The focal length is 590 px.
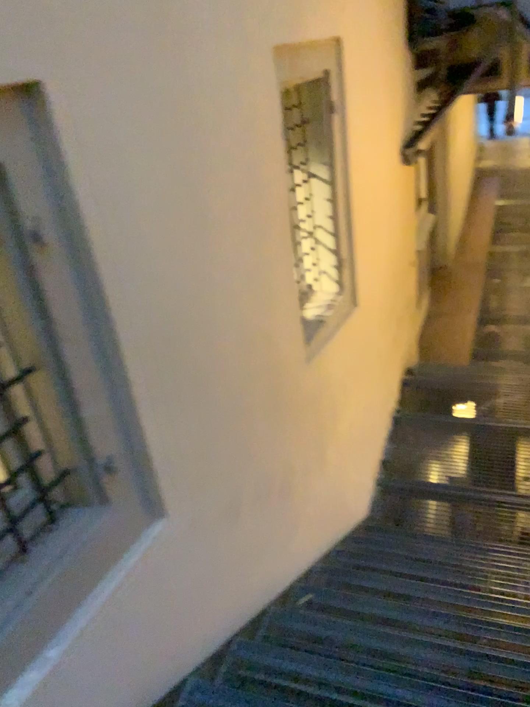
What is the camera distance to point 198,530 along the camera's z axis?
213cm

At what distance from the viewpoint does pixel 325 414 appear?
3.50 meters

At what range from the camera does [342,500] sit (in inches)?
153

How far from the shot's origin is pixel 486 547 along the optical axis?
360cm

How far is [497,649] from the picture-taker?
2.24 metres

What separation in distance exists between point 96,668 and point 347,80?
3273 millimetres

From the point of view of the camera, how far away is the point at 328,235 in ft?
12.3

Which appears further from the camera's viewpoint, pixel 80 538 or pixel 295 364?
pixel 295 364

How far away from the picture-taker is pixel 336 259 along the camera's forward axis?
377cm

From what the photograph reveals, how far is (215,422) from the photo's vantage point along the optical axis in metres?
2.22

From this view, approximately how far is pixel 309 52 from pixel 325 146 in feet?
2.59

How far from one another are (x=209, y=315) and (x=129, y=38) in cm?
91

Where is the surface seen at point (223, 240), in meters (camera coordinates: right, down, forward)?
(-0.15, -0.39, 2.19)

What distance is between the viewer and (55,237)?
1.42 metres

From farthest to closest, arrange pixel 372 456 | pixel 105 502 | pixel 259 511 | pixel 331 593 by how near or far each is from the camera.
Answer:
pixel 372 456, pixel 331 593, pixel 259 511, pixel 105 502

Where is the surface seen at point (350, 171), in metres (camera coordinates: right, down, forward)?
(0.55, -1.11, 3.76)

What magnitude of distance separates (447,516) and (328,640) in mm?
2014

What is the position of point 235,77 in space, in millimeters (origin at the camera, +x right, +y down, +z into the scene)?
(-107, -985, 2174)

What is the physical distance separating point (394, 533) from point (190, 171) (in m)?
2.79

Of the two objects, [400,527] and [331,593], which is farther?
[400,527]

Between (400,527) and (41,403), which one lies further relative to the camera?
(400,527)

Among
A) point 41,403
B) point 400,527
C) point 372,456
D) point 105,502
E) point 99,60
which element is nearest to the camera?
point 99,60

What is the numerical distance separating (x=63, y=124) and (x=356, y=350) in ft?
9.71
